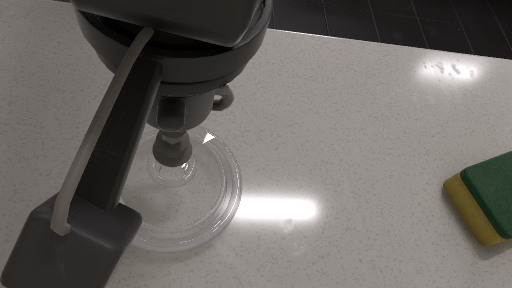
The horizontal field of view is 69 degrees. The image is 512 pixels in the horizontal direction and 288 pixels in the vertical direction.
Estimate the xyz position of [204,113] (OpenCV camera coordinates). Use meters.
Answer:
(-0.025, -0.015, 0.179)

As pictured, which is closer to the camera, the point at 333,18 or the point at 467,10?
the point at 333,18

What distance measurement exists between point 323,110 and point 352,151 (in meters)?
0.05

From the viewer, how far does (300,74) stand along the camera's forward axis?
1.232ft

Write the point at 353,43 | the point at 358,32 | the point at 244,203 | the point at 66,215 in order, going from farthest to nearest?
the point at 358,32 > the point at 353,43 > the point at 244,203 > the point at 66,215

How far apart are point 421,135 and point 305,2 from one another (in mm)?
1641

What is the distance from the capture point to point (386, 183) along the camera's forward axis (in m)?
0.33

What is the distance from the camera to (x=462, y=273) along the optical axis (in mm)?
305

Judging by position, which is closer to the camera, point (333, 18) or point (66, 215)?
point (66, 215)

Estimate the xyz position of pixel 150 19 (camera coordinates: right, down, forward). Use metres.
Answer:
(-0.031, -0.036, 0.108)

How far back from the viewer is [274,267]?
0.28 metres

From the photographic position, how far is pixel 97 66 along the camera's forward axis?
1.083 ft

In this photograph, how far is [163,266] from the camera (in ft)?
0.85

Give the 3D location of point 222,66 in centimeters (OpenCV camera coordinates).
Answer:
(-1.1, -2.6, 12.4)

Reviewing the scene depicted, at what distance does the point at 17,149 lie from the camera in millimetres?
280

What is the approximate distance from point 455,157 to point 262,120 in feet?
0.64

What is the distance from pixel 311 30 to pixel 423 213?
156.0 centimetres

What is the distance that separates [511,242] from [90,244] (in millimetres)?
365

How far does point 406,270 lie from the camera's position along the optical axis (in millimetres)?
296

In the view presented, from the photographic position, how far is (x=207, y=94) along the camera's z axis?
0.17m

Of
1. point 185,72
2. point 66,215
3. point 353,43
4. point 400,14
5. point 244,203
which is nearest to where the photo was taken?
point 66,215

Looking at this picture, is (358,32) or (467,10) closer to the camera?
(358,32)

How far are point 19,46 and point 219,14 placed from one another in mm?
297
